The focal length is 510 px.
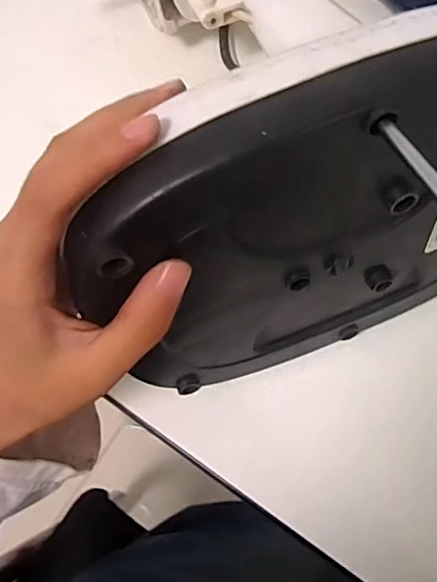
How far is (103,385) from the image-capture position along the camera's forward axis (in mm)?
198

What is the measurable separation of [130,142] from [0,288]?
7.0 centimetres

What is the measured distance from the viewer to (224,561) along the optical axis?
45.6 cm

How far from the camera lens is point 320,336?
0.992 feet

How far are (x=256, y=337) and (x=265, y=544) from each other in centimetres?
26.2

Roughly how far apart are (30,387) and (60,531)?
0.442 m

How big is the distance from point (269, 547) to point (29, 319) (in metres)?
0.357

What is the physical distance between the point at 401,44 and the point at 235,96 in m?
0.056

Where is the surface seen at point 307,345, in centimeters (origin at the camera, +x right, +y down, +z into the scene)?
(5.2, 2.9, 30.4)

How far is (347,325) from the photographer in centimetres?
30.2

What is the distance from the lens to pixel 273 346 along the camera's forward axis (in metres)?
0.287

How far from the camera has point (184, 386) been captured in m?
0.283

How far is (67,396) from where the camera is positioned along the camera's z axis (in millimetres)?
202

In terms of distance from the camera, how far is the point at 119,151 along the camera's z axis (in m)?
0.152

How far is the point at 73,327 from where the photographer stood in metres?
0.195

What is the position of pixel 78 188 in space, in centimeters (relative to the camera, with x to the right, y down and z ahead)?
(-4.3, -3.2, 15.6)

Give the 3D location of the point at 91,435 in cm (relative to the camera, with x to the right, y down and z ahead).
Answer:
(-7.4, 8.1, 31.2)
